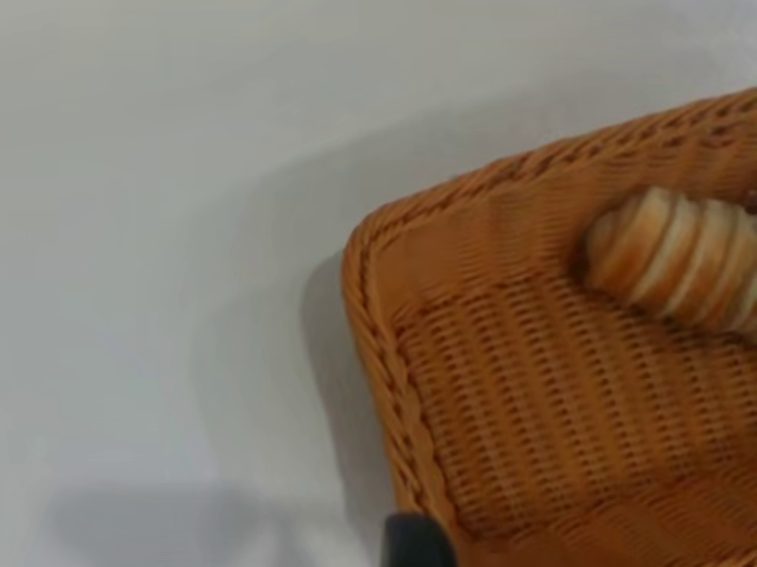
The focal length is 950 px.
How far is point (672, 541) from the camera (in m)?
0.45
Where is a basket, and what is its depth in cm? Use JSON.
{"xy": [572, 432], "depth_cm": 49.4}
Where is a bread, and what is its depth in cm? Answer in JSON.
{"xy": [675, 256], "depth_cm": 45.7}
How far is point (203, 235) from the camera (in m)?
0.52
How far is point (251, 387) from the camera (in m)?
0.51
